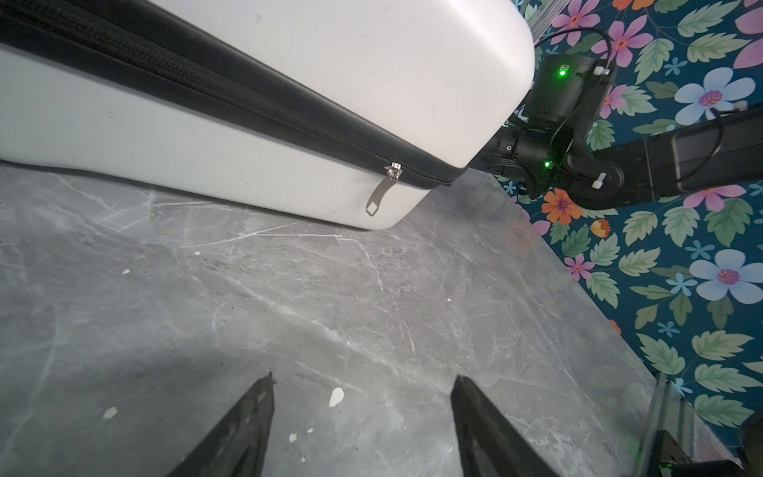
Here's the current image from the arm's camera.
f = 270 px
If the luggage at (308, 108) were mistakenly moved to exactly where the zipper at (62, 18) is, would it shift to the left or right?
left
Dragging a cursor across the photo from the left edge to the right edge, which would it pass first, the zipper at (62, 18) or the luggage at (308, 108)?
the zipper
